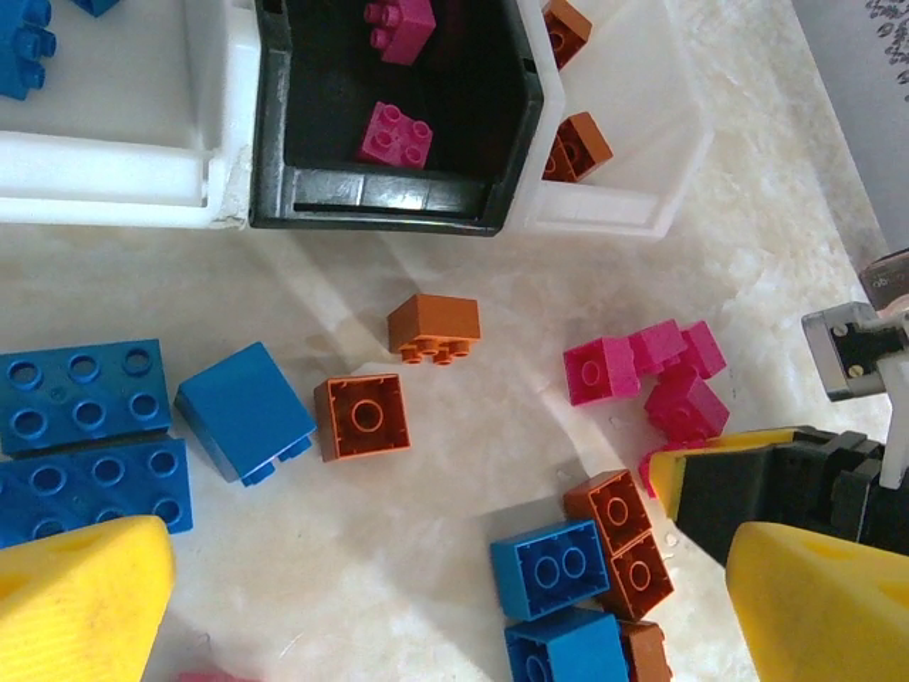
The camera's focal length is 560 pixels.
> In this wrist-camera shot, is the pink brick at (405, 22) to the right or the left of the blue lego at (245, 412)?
right
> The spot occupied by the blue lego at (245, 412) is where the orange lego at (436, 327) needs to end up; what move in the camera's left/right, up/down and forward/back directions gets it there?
left 6.6 cm, down 3.1 cm and back 4.7 cm
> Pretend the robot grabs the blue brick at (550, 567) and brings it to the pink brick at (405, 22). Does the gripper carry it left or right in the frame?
left
